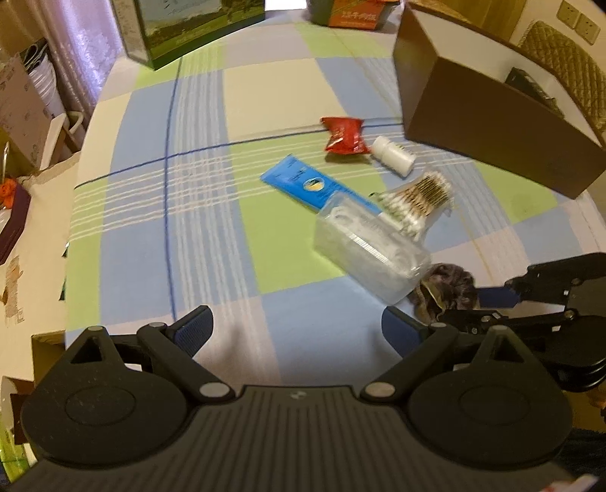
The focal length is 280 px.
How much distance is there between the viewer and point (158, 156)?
28.4 cm

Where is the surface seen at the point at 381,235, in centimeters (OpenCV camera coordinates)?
(5.8, -0.5, 18.5)

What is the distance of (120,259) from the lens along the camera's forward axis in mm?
231

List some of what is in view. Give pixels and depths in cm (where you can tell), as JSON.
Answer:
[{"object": "white bottle", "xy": [392, 155], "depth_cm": 27.0}, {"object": "clear plastic box", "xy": [369, 251]}, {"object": "checked tablecloth", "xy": [159, 242], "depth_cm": 24.0}, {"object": "milk carton", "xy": [189, 27], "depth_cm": 34.7}, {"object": "red packet", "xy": [344, 134], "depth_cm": 27.6}, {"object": "blue tube", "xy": [314, 186], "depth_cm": 25.9}]

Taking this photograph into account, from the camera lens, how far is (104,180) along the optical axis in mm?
267

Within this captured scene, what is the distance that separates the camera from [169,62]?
0.375 metres

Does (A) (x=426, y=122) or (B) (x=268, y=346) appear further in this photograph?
(A) (x=426, y=122)

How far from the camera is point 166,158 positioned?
11.16 inches

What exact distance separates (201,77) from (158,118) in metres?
0.103

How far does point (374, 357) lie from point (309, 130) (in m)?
0.246

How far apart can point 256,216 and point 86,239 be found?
0.606 feet

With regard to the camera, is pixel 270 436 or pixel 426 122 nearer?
pixel 270 436

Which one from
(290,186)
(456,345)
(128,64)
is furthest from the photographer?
(128,64)

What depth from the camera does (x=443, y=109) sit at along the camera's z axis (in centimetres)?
25.3

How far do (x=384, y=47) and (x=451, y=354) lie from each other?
0.550 metres

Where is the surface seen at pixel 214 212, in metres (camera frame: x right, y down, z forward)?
(-0.076, -0.029, 0.255)

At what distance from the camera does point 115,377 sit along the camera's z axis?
56 mm

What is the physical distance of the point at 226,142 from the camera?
29.4 centimetres
